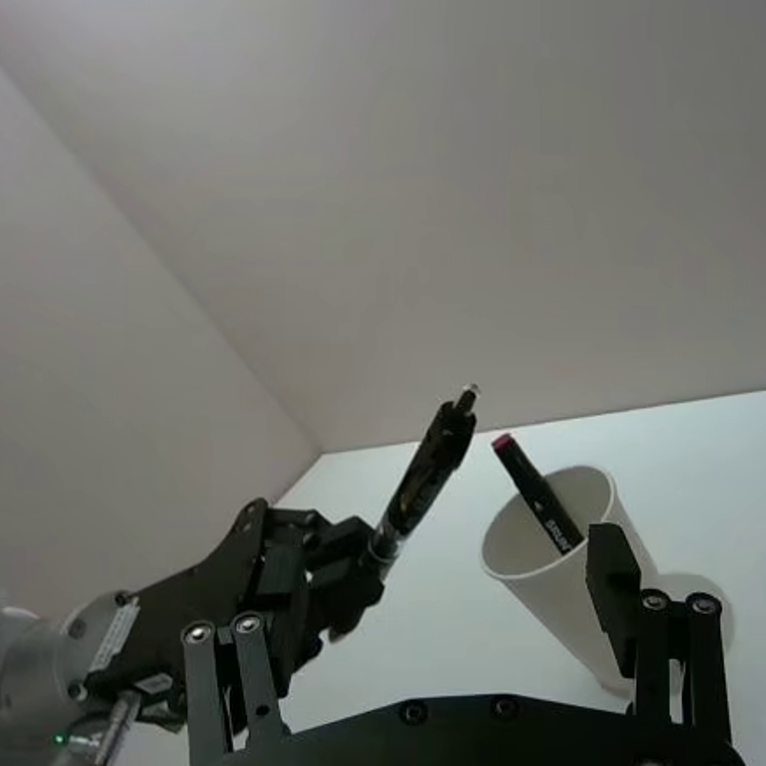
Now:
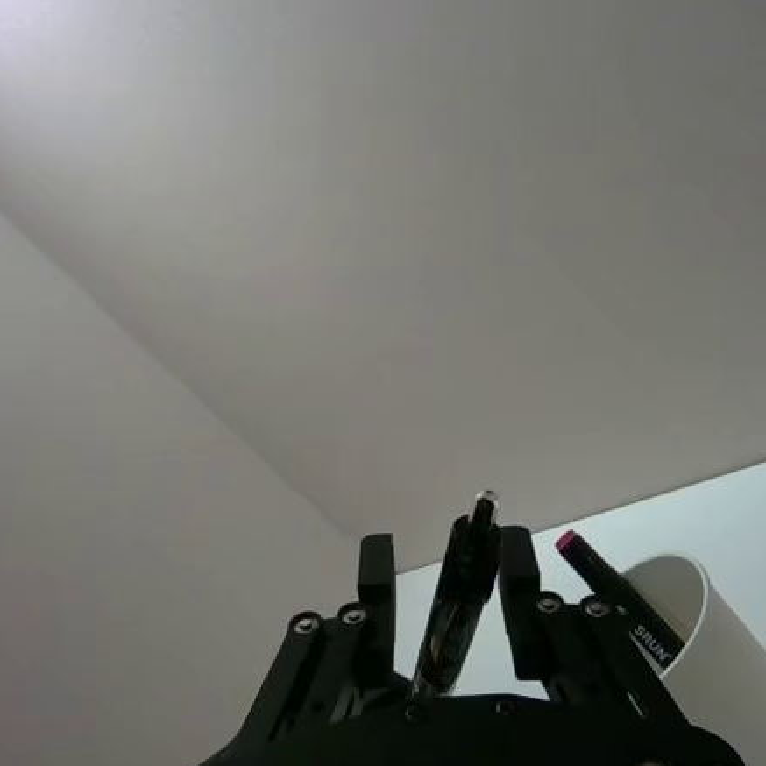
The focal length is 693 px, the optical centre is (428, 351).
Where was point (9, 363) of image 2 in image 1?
out of view
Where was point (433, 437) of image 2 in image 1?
[388, 330]
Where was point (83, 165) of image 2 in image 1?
out of view
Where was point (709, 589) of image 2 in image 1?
[614, 499]
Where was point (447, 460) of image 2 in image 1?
[397, 353]
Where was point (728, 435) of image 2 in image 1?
[656, 372]
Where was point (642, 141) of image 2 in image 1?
[637, 90]
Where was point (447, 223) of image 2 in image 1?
[439, 131]
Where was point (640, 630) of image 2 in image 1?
[550, 523]
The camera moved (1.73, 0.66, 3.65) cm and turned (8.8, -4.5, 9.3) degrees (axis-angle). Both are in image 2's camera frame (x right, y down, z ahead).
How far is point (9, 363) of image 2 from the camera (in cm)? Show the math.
Same point in image 1: out of view, so can't triangulate
Depth: about 83.1 cm
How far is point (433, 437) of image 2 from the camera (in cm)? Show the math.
Same point in image 1: (388, 330)
Lens distortion: small
Corrected for the turn = (388, 330) rotated by (-8.8, 4.5, -9.3) degrees = (448, 439)
Shift in x = 448 - 433 = 15 px
Pixels from centre = 448 - 428 = 20 px
Depth = (focal length * move right - pixels from centre * move ahead) / shift = (693 * 1.73 - 20 * 3.65) / 15 = (1198.89 - 73) / 15 = 1125.89 / 15 = 75.1 cm
